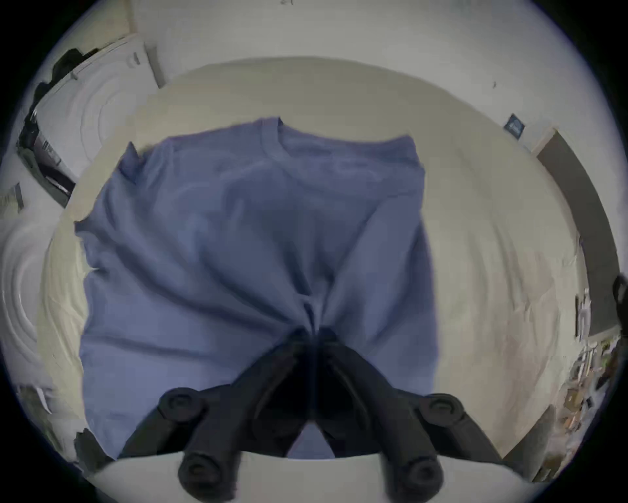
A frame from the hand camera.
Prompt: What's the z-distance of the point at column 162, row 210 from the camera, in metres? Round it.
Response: 0.17 metres

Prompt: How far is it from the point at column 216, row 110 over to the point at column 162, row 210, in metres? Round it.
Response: 0.20 metres

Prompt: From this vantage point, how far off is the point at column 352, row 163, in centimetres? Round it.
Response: 18 centimetres

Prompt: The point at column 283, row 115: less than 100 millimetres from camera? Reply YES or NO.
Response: NO

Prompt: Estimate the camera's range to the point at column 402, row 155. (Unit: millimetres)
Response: 190 millimetres

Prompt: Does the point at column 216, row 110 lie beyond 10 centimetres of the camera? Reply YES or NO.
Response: YES

